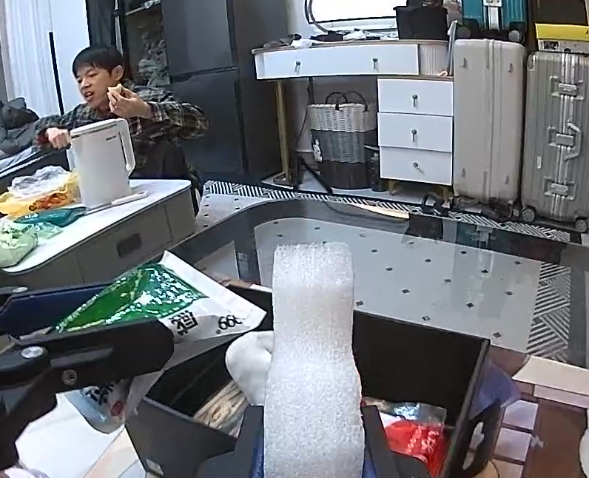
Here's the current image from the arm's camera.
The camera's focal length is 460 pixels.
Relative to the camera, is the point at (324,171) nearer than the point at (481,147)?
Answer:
No.
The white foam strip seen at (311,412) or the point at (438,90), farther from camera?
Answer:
The point at (438,90).
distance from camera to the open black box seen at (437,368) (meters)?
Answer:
0.25 m.
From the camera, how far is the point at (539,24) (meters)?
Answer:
1.56 m.
